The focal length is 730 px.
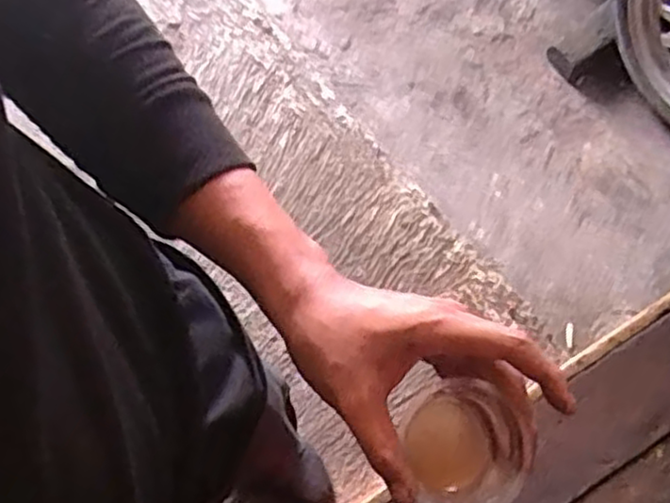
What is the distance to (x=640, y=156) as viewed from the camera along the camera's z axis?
1.570m

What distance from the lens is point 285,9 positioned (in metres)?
1.705

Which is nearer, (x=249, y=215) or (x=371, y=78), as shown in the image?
(x=249, y=215)

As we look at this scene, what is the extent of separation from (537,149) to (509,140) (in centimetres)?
6.6

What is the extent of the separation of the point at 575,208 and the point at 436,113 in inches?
14.60

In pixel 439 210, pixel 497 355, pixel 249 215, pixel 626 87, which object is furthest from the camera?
pixel 626 87

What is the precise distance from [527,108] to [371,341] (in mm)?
1396

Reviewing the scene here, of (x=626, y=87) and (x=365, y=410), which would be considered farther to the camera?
(x=626, y=87)

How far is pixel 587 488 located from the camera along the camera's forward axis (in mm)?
655

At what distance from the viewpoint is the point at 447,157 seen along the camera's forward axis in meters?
1.584

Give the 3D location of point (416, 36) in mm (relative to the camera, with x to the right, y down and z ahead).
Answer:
(185, -477, 1696)

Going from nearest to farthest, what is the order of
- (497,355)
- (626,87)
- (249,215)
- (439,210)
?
1. (497,355)
2. (249,215)
3. (439,210)
4. (626,87)

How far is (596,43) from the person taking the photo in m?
1.642

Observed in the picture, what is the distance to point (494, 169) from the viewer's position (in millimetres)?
1614

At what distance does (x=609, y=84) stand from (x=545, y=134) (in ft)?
0.565

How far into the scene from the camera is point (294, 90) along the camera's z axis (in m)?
1.553

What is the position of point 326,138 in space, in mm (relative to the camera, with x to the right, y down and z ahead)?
(-15, -223, 1511)

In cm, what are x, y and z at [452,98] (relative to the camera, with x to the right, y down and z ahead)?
(26.1, -33.1, 163.3)

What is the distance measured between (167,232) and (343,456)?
0.960m

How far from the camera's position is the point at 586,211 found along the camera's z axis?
1549 millimetres

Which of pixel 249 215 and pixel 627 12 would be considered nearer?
pixel 249 215

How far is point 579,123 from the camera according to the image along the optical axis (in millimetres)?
1617

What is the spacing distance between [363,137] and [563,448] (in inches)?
37.11
